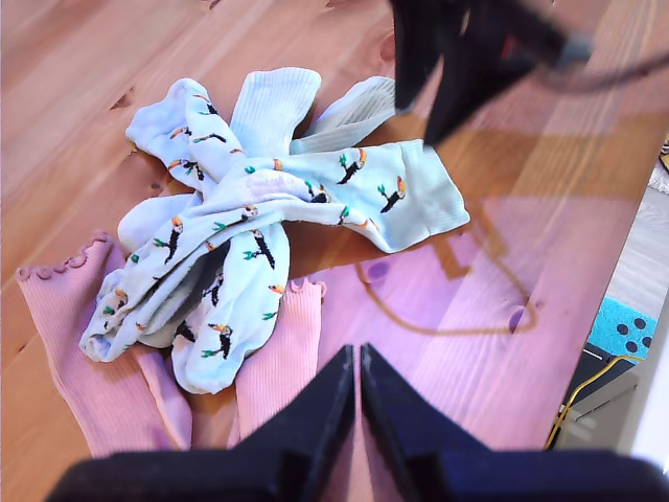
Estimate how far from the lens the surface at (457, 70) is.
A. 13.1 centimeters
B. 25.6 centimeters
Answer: B
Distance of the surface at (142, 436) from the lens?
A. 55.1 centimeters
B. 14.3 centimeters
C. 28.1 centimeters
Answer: C
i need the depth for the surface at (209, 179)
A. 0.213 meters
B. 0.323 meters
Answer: B
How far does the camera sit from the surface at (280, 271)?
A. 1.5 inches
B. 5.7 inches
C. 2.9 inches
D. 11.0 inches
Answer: D
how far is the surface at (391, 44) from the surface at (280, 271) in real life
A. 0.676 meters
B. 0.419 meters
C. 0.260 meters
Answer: C
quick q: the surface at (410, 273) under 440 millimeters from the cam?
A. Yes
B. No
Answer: A
